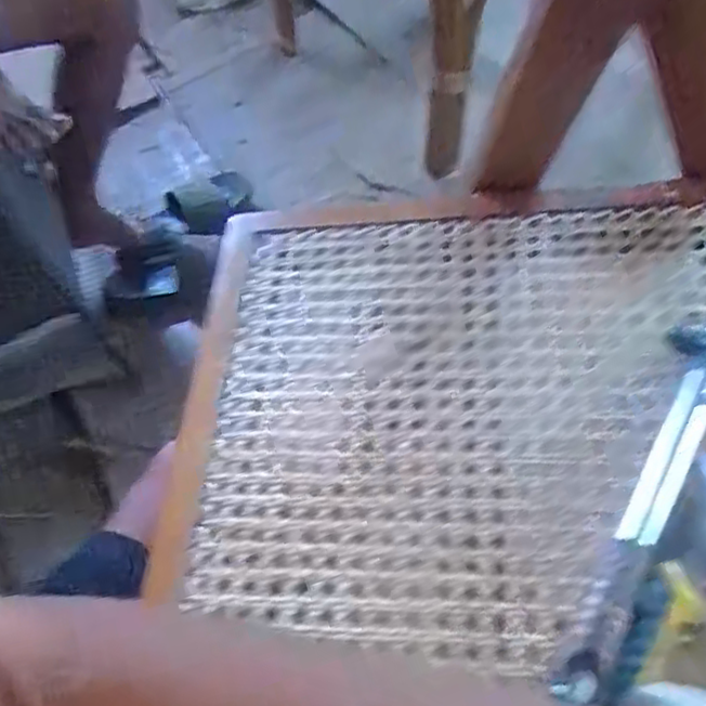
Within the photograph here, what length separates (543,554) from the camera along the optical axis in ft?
1.320

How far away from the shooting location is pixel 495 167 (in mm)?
530

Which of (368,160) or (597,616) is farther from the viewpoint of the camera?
(368,160)

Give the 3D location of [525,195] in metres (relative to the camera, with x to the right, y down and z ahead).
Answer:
(0.123, -0.112, 0.537)

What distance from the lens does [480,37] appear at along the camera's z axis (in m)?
1.044

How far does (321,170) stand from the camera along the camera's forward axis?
4.496ft

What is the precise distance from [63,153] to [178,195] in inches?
11.47

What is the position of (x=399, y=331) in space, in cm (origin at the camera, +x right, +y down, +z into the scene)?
(3.1, -1.4, 50.1)

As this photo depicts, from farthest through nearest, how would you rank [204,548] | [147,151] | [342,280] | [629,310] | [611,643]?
[147,151]
[342,280]
[629,310]
[204,548]
[611,643]

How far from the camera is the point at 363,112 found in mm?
1309

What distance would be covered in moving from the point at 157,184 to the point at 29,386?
0.489 m

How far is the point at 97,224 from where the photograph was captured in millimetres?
1159

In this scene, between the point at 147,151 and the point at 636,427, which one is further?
the point at 147,151

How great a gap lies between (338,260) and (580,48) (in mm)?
208

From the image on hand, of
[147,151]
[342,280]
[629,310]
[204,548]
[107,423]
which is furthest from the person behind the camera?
[147,151]

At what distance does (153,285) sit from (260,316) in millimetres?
665

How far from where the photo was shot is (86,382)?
3.608 feet

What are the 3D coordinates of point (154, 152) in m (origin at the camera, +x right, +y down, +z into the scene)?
(-0.365, -0.368, 1.353)

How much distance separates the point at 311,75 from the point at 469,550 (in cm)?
104.4

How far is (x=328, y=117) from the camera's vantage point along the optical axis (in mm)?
1304

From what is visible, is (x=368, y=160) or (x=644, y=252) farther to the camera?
(x=368, y=160)

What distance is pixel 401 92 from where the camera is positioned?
1316 mm

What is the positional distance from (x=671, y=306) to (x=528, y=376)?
0.334ft
